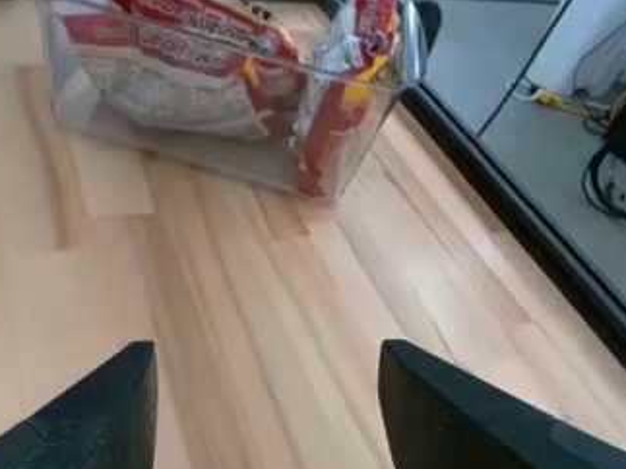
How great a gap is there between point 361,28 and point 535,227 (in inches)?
7.42

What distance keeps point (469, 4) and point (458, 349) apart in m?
3.067

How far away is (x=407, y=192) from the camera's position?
0.484m

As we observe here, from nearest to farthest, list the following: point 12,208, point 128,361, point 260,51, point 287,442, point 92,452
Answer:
point 92,452 → point 128,361 → point 287,442 → point 12,208 → point 260,51

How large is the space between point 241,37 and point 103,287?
190 mm

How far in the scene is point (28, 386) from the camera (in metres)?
0.276

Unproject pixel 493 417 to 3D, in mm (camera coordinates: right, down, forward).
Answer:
(21, 22, 79)

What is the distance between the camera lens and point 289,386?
1.062ft

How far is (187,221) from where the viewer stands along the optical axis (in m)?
0.392

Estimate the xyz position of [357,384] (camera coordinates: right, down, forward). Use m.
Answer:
(0.022, 0.080, 0.338)

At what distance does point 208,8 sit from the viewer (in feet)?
1.339

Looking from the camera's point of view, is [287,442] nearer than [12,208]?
Yes

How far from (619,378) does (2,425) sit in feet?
1.142

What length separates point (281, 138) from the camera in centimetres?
40.7

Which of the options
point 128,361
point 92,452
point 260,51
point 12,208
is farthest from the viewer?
point 260,51

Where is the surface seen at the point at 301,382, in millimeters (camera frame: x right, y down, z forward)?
(-7, 77, 328)

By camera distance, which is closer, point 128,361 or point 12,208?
point 128,361

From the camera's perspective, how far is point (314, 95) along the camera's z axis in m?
0.381

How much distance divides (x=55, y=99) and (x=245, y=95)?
0.134m

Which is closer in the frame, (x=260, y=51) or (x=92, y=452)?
(x=92, y=452)

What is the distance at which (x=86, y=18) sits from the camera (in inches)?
14.38

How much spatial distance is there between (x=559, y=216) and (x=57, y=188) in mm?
1872

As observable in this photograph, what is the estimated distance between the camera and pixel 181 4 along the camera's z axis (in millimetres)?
405
